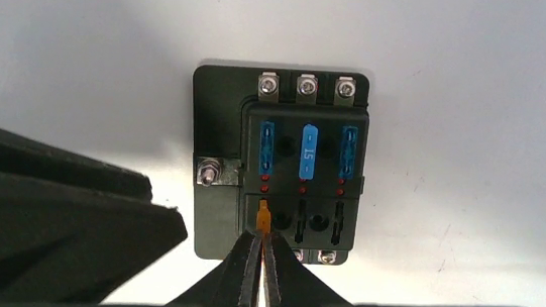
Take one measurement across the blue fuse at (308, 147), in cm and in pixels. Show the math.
Actual size ≈ 2.1 cm
Edge pixels: (305, 179), (311, 126)
Apparent size = √((311 − 305)² + (179 − 126)²) = 53 px
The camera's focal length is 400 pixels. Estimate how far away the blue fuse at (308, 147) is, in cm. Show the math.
Distance from the camera = focal length × actual size / apparent size = 400 × 2.1 / 53 = 15.8 cm
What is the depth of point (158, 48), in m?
0.16
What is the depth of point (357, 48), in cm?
15.9
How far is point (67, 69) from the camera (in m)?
0.17
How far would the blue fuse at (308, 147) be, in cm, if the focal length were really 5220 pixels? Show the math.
Distance from the camera = focal length × actual size / apparent size = 5220 × 2.1 / 53 = 206.8 cm
